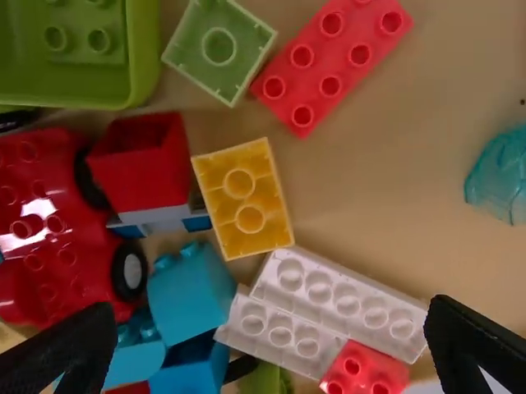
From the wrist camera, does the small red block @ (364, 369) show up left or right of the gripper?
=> right
